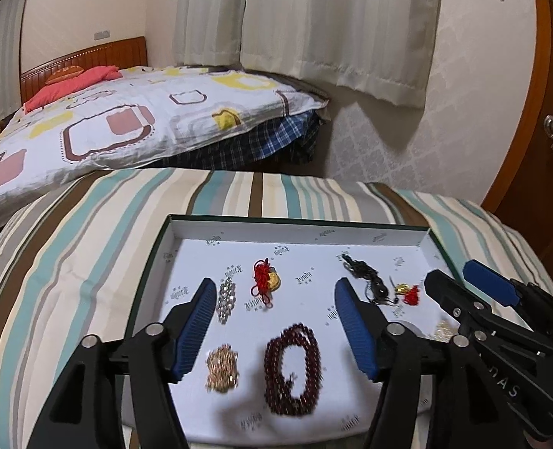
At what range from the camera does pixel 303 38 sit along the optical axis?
2.165 ft

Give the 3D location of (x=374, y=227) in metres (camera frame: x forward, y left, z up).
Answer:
(0.269, -0.118, -0.004)

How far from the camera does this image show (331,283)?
9.41 inches

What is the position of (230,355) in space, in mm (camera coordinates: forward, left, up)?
(168, 37, -106)

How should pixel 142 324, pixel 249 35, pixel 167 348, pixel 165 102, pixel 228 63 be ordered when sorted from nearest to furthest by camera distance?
pixel 167 348 → pixel 142 324 → pixel 165 102 → pixel 249 35 → pixel 228 63

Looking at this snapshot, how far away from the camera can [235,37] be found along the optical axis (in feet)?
2.99

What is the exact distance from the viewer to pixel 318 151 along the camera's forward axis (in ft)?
3.36

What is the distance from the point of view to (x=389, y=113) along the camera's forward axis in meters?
0.72

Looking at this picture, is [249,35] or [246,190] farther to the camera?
[249,35]

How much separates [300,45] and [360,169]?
1.822 ft

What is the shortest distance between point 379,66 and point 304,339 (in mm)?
793

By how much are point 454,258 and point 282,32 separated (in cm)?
96.0

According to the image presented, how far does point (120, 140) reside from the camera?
45.0cm

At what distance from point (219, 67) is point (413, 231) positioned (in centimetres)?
125.6

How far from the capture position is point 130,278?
0.689 feet

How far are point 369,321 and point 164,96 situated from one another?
31.64 inches

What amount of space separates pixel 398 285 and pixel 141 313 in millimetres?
263

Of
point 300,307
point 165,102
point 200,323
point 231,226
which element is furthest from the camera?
point 165,102

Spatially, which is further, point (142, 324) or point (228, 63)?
point (228, 63)

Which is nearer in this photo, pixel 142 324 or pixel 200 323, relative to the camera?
pixel 200 323

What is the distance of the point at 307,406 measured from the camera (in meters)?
0.14

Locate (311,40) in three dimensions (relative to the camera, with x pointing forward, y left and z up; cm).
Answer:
(65.1, -12.4, 65.4)

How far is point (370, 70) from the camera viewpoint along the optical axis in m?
0.63
